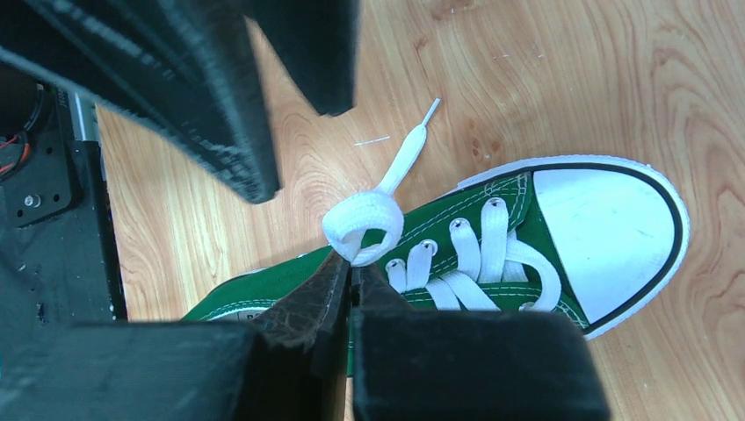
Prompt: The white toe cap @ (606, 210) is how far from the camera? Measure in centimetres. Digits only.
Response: 15.7

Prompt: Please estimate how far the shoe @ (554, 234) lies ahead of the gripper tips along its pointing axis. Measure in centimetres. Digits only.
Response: 1.3

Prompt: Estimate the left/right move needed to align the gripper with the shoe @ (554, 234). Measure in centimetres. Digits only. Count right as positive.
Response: +8.6

